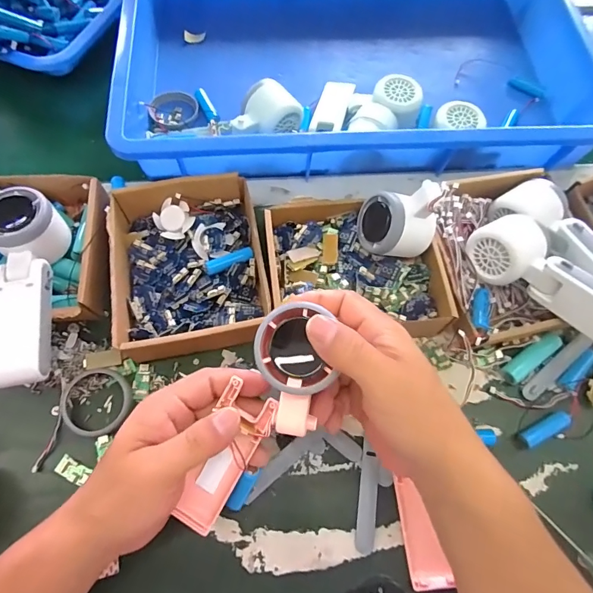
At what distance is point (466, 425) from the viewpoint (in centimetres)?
25.6

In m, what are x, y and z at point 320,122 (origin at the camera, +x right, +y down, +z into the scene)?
(0.029, -0.212, 0.481)

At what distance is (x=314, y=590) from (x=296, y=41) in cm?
63.9

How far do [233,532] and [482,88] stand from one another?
60.3 cm

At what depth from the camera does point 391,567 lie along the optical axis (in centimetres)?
33.3

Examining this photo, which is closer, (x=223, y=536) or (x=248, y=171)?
(x=223, y=536)

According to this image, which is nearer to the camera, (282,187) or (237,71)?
(282,187)

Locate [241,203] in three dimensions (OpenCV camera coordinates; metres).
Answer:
(-0.059, -0.101, 0.430)

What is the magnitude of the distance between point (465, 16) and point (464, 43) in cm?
10.4

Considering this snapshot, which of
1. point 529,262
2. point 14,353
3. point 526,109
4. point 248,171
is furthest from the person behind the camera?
point 526,109

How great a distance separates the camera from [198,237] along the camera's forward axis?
416mm

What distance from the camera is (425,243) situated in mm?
385

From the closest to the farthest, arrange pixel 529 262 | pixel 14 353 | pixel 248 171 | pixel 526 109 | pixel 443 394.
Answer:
pixel 443 394 → pixel 14 353 → pixel 529 262 → pixel 248 171 → pixel 526 109

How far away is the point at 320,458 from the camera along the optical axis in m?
0.363

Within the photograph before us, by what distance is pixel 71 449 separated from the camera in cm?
36.3

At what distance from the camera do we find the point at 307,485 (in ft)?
1.165

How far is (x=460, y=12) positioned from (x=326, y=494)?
72.2 cm

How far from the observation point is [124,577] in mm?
328

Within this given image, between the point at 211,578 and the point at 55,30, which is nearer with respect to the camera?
the point at 211,578

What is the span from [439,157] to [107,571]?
502 millimetres

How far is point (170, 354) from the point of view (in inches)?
15.46

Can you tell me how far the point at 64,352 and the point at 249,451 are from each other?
22.1cm

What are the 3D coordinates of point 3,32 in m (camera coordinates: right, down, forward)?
(-0.345, -0.312, 0.462)
